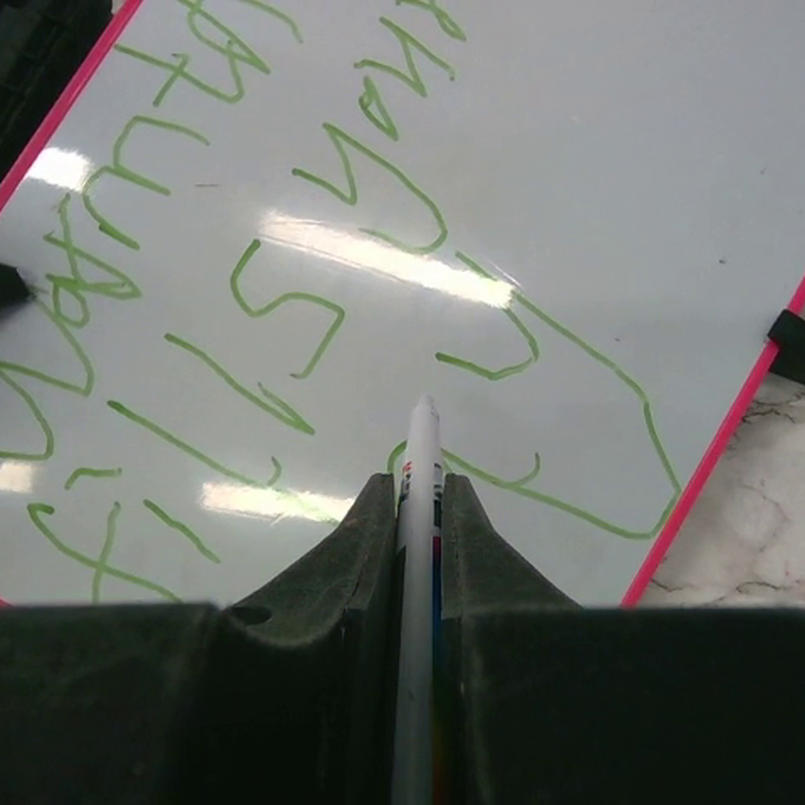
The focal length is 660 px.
<question>Estimate how far from the lens the white marker at pixel 411,753 is. No need to be exact.</question>
<answer>roughly 8 cm</answer>
<question>Please estimate how far the whiteboard at pixel 285,218 lies ahead of the gripper tips along its pointing axis. No need to be exact.</question>
<answer>roughly 15 cm</answer>
<question>aligned with the whiteboard at pixel 285,218 within 5 cm?</question>
<answer>no</answer>
